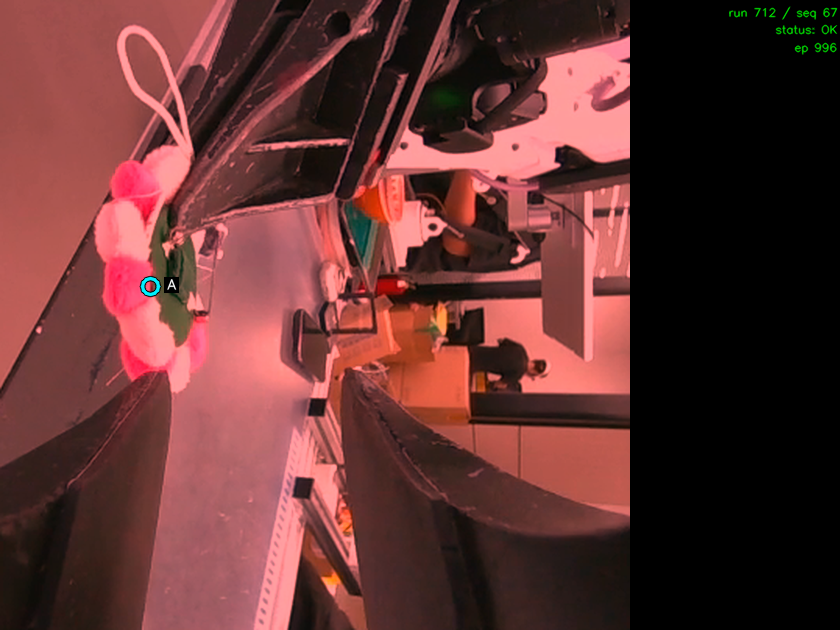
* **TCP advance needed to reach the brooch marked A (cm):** 2.4
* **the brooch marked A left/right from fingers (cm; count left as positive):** 2.6
